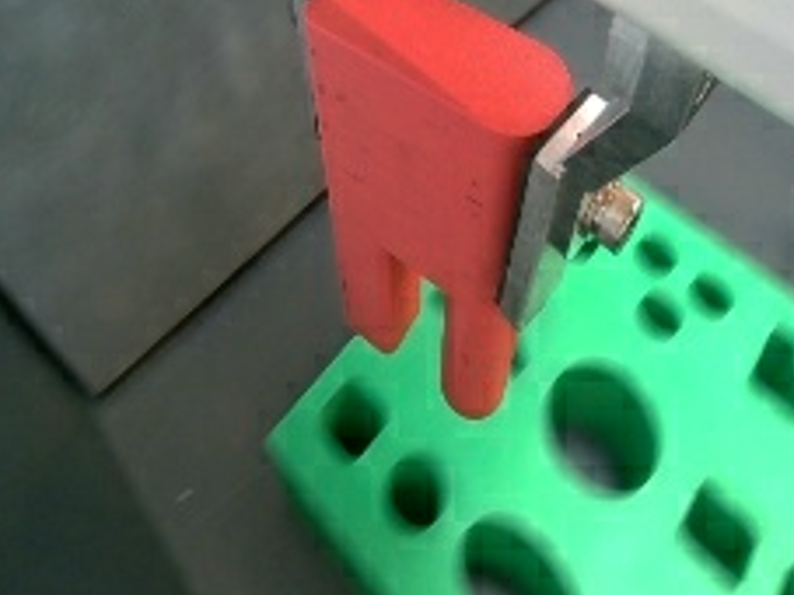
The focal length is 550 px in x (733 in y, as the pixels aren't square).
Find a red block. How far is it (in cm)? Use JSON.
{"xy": [424, 148], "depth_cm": 12.5}
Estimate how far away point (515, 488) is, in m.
0.238
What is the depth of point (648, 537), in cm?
22.8
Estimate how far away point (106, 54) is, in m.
0.295
